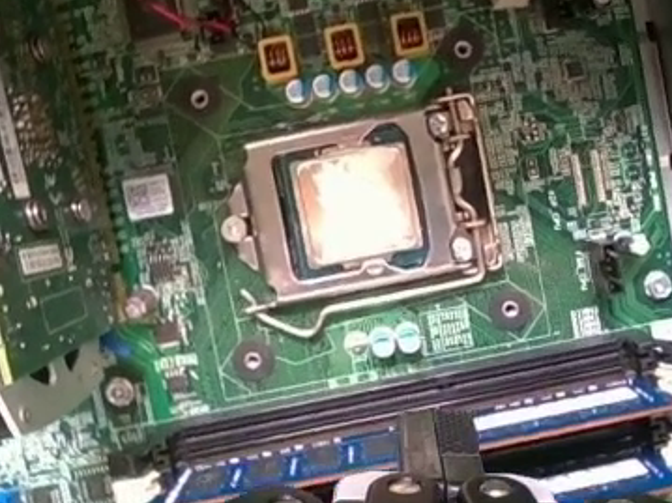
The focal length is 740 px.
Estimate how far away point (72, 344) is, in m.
0.166
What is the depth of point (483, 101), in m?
0.209
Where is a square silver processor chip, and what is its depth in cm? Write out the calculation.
Position in the image: (356, 193)
Opposite edges: (298, 215), (414, 194)
Size in pixels = sqrt((414 - 298)**2 + (215 - 194)**2) = 118 px
Actual size ~ 3.3 cm
Depth = focal length * actual size / size in pixels = 740 * 3.3 / 118 = 20.7 cm
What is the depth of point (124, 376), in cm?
21.1
